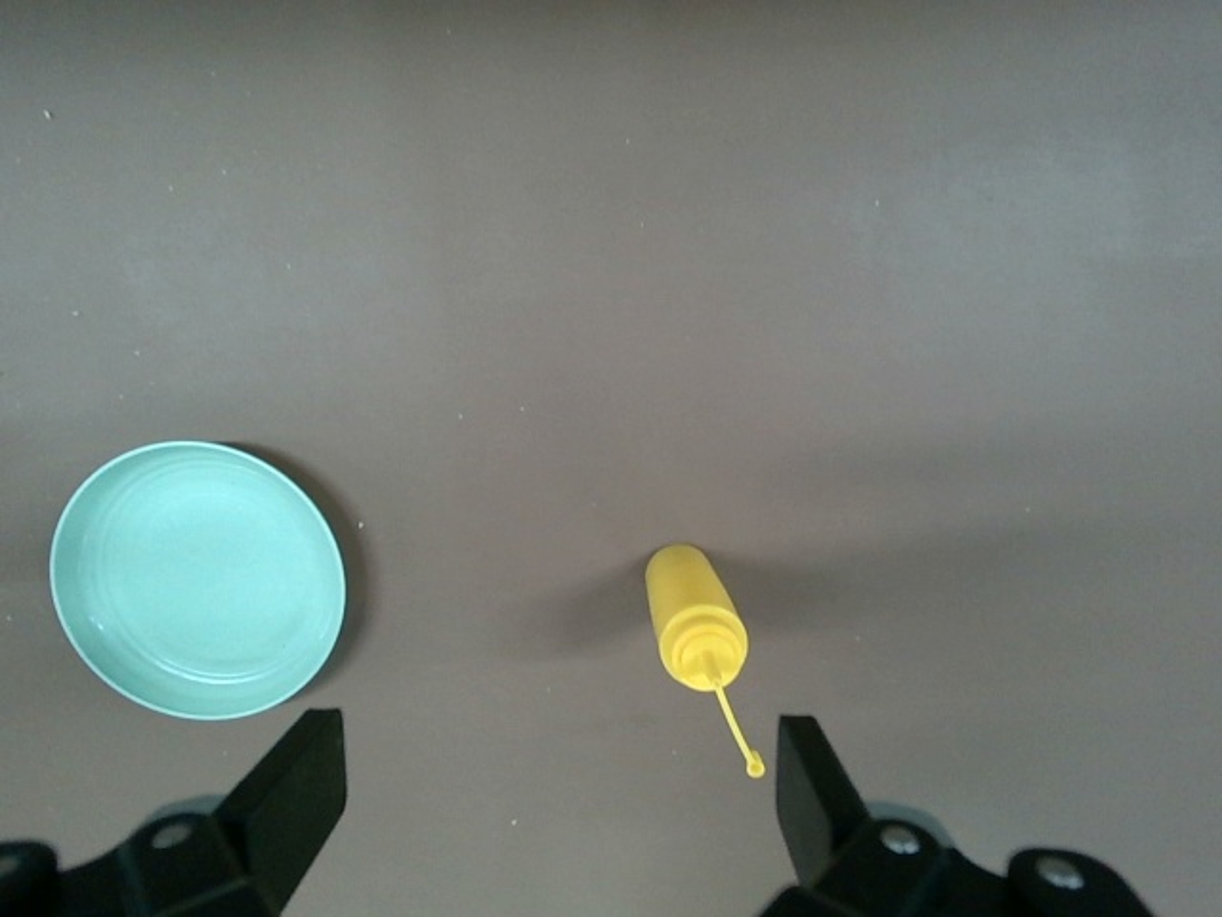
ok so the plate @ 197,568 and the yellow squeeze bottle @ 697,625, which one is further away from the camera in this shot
the plate
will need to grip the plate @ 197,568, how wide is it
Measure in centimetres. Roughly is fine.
approximately 20 cm
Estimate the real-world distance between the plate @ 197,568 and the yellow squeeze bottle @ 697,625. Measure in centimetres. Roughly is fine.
approximately 36 cm
